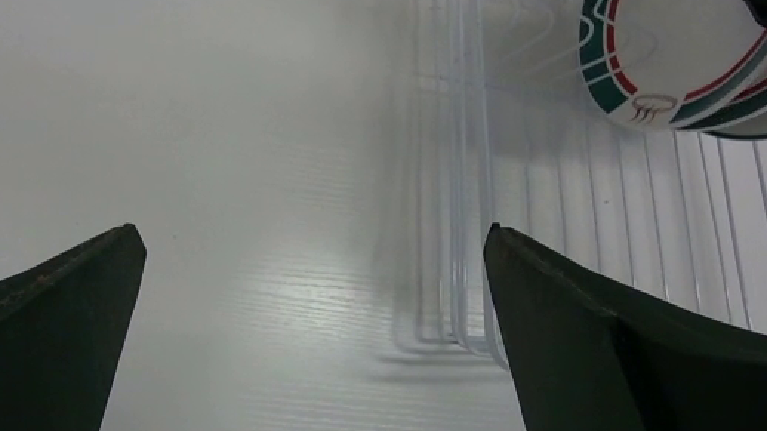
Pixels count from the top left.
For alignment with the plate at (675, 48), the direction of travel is right.
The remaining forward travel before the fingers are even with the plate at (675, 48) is 26.1 cm.
